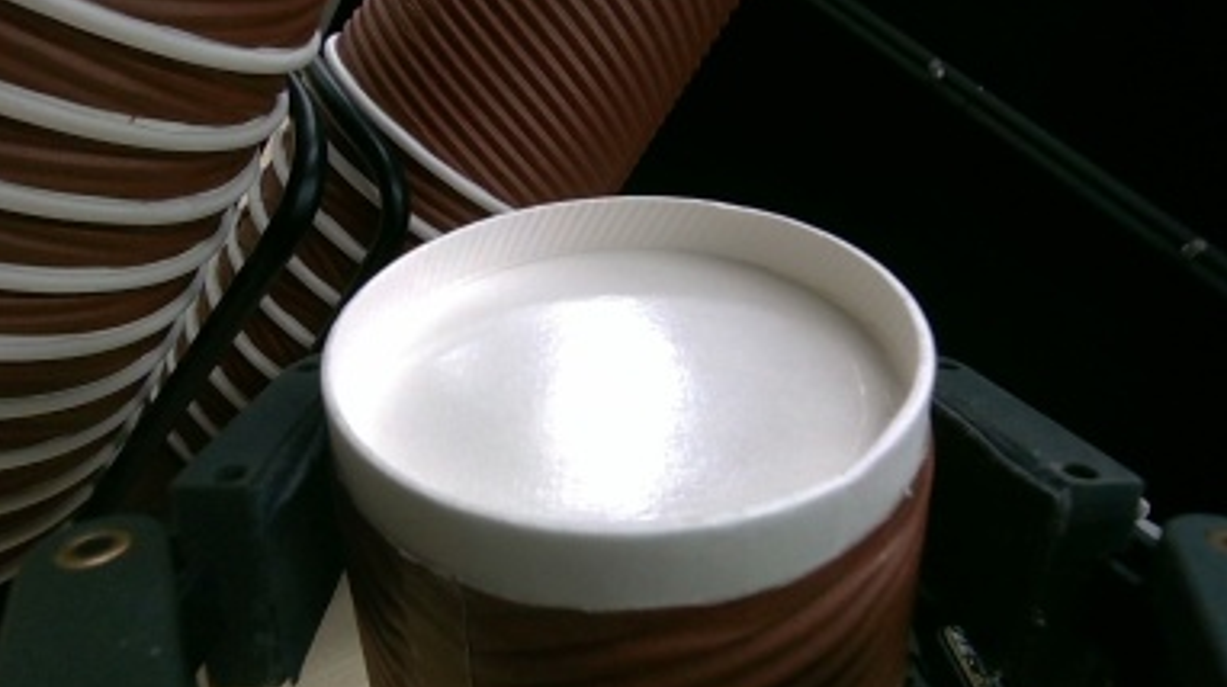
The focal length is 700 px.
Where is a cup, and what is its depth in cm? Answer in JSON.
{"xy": [631, 367], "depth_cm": 8.3}
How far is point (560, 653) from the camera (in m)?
0.061
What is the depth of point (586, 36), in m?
0.159
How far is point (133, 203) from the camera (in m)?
0.107
